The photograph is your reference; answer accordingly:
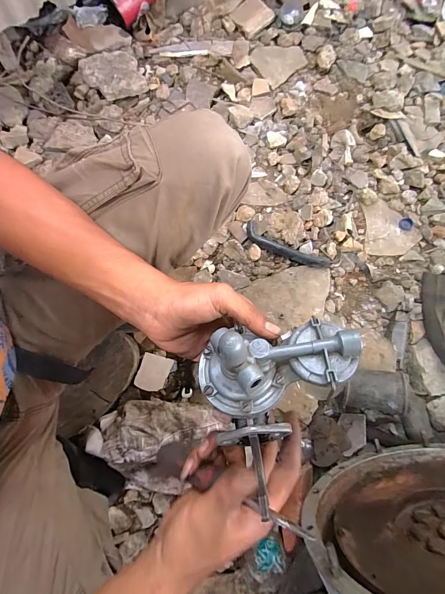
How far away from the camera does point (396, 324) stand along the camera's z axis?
0.660 metres

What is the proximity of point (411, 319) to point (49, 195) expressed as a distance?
0.694m

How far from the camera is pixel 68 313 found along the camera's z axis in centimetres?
35.7

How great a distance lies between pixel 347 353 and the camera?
0.241 metres

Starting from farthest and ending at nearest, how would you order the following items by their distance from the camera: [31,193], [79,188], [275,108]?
[275,108]
[79,188]
[31,193]

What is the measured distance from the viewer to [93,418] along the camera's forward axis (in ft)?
1.904

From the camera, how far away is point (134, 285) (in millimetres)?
274

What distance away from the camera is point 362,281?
0.686 m

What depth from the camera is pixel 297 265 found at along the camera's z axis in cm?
68.8

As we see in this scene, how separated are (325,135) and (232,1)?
1.475 feet

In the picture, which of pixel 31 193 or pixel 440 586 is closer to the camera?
pixel 31 193

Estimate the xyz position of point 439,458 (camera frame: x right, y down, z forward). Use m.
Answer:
(0.355, 0.259, 0.506)

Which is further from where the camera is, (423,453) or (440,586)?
(423,453)

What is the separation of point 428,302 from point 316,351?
0.526m

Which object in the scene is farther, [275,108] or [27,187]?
[275,108]

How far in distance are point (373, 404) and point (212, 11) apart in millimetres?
1023

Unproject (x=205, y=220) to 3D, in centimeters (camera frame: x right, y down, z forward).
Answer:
(-1.7, -8.2, 31.5)

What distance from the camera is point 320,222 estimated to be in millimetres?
701

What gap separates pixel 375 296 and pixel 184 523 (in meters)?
0.603

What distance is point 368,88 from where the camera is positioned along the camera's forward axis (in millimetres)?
736

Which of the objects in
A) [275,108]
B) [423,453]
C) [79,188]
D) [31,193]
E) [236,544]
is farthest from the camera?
[275,108]

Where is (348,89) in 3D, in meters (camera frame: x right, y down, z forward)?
(0.330, -0.547, 0.743)

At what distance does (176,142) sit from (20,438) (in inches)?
14.98
